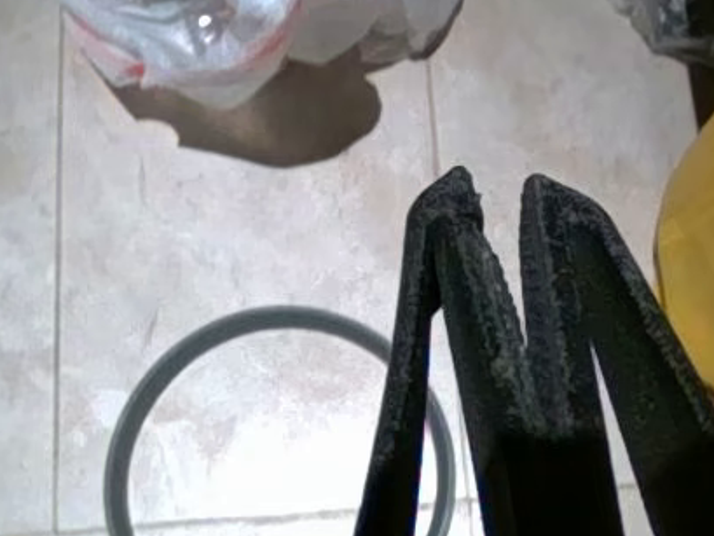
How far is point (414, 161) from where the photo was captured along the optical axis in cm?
91.3

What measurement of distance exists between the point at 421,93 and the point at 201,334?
0.873 ft

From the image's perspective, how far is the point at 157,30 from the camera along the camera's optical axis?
87.3 cm

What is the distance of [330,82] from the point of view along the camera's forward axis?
0.935 m

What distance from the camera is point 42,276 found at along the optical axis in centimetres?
89.7

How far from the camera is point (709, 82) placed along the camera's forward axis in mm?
915

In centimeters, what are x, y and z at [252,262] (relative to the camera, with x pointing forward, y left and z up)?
(89.0, 8.3, 0.4)

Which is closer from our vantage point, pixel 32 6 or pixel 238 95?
pixel 238 95

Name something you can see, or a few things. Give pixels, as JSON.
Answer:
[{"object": "grey ring", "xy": [273, 481]}]

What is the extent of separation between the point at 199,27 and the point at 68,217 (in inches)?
7.81

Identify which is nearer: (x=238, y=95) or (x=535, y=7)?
(x=238, y=95)

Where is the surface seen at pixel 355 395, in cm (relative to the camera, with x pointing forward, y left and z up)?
(85.7, 0.2, -9.7)

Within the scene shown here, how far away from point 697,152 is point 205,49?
0.347 metres

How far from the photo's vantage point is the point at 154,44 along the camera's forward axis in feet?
2.808

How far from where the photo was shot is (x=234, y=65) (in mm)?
714

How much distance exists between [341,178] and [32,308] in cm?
26.1

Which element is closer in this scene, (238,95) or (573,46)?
(238,95)

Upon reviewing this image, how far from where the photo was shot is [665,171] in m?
0.902
